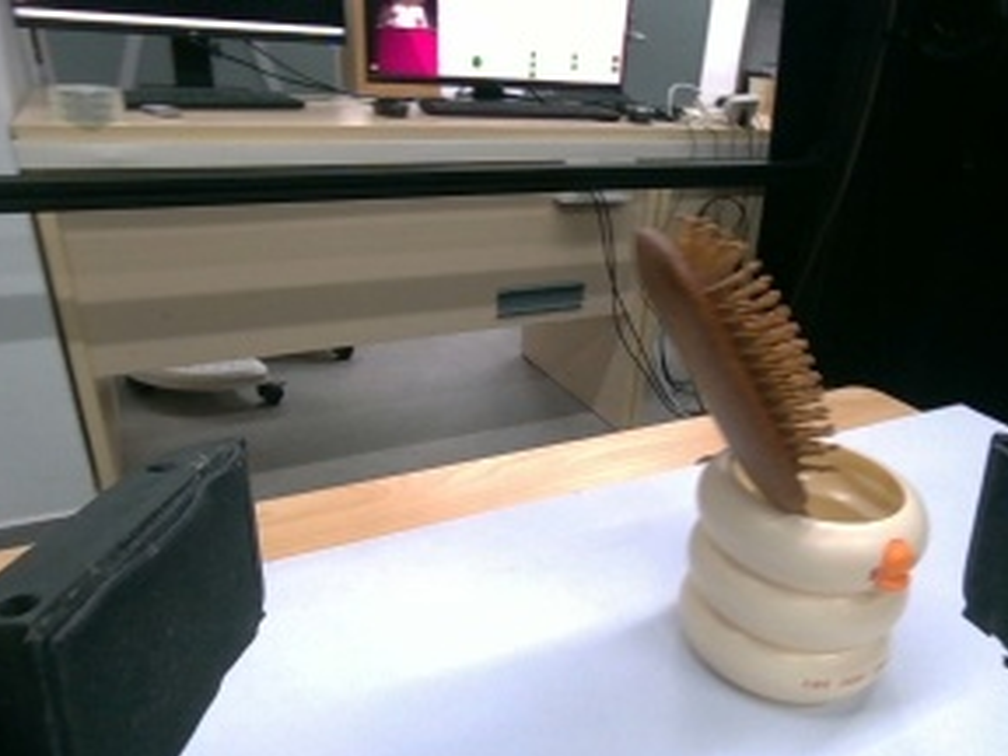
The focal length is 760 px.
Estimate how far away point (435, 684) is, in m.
0.355
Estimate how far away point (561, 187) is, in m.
1.213
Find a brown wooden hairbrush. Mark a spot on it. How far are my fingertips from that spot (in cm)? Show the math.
Where the fingertips would meet: at (595, 470), depth ≈ 11.4 cm
Brown wooden hairbrush: at (715, 302), depth ≈ 27.2 cm
Ahead = object depth - fingertip depth = 27.2 - 11.4 = 15.8 cm
Right of the fingertips ≈ 5.7 cm
Down from the fingertips ≈ -5.0 cm
Straight-line distance = √(ahead² + right² + down²) = √(15.8² + 5.7² + (-5.0)²) = 17.5 cm
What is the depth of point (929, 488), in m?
0.546
